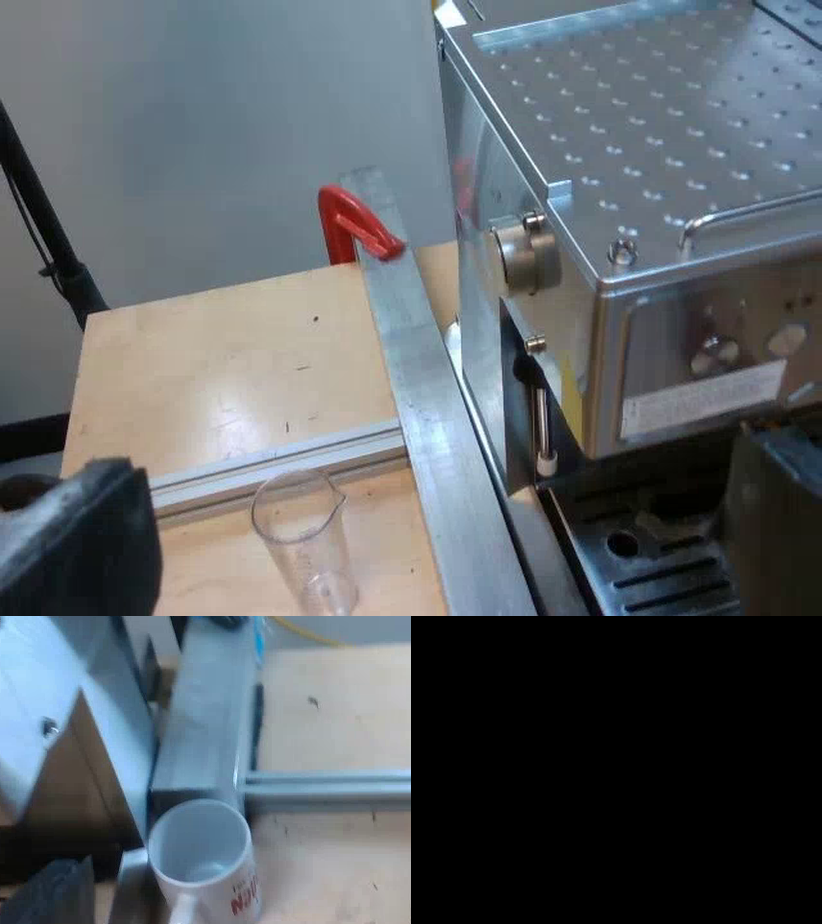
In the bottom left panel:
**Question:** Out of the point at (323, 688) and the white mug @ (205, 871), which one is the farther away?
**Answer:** the point at (323, 688)

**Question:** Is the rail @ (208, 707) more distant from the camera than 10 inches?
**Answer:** yes

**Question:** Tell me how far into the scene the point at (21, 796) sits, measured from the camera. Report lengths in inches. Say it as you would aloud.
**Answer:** thirteen inches

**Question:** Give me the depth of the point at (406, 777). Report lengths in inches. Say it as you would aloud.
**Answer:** twenty-two inches

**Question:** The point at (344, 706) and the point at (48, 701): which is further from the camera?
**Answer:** the point at (344, 706)

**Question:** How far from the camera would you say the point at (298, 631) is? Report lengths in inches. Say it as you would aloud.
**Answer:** fifty-one inches

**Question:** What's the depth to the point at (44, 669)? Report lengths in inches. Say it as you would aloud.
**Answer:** fourteen inches

